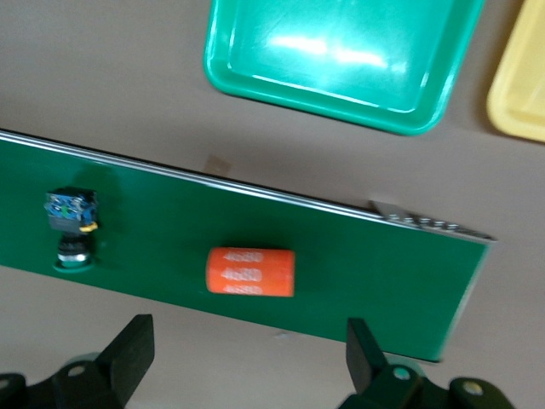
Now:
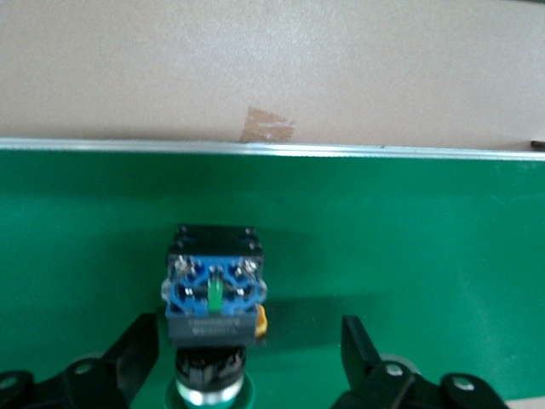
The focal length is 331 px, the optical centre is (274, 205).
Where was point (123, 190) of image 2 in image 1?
[134, 183]
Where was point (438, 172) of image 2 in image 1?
[261, 202]
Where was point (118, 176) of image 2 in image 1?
[133, 178]
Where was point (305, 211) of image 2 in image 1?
[201, 206]
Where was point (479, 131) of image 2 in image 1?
[334, 188]
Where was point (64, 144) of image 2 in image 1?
[117, 163]
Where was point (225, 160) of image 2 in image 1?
[171, 179]
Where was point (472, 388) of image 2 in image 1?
on the gripper
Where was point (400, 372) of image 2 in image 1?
on the gripper
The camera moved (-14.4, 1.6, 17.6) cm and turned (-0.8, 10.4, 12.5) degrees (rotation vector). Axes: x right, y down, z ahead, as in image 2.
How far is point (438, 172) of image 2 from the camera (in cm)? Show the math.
Match in image 1: (261, 202)
Lens distortion: small
Corrected for the turn = (261, 202) rotated by (0.8, -10.4, -12.5) degrees = (199, 207)
Disparity in x = 199 − 438 = -239 px
Pixels from centre = 199 − 274 = -75 px
Depth = (focal length × move right − pixels from centre × move ahead) / disparity = (331 × (-14.4) − (-75) × 17.6) / (-239) = (-4766.4 − (-1320)) / (-239) = -3446.4 / (-239) = 14.4 cm
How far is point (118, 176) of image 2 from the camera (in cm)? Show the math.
Match in image 1: (133, 178)
Lens distortion: small
Corrected for the turn = (133, 178) rotated by (0.8, -10.4, -12.5) degrees = (52, 212)
Disparity in x = 52 − 118 = -66 px
Pixels from centre = 52 − 274 = -222 px
Depth = (focal length × move right − pixels from centre × move ahead) / disparity = (331 × (-14.4) − (-222) × 17.6) / (-66) = (-4766.4 − (-3907.2)) / (-66) = -859.2 / (-66) = 13.0 cm
